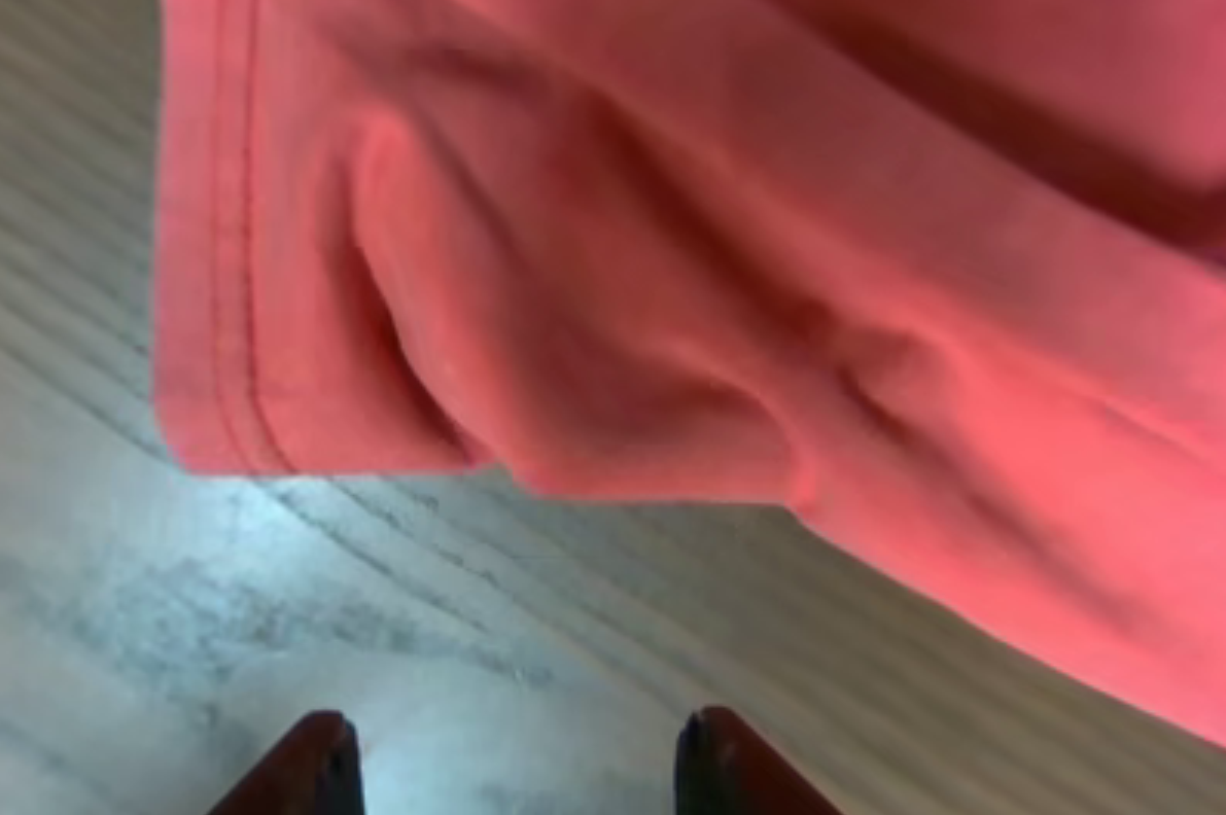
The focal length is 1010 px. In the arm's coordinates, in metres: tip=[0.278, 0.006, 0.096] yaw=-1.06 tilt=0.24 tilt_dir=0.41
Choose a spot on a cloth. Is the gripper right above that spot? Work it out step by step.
Cloth: at (878, 189)
Going straight down, the gripper lands at: (504, 487)
Offset right in the image ≈ 0.069 m
Offset up in the image ≈ 0.053 m
Image right, in the arm's axes = (cos(yaw), sin(yaw)) = (cos(-1.06), sin(-1.06)) = (0.489, -0.872)
Image up, in the arm's axes = (-sin(yaw), cos(yaw)) = (0.872, 0.489)
Move = offset right × image right + offset up × image up = 0.069 × (0.489, -0.872) + 0.053 × (0.872, 0.489) = (0.080, -0.034) m
Target = tip + move = (0.278, 0.006) + (0.080, -0.034) = (0.358, -0.028) m
Length of the move = √(0.080² + (-0.034)²) = 0.087 m
Lined up (within 0.02 m)? 0.087 ≥ 0.02, so no
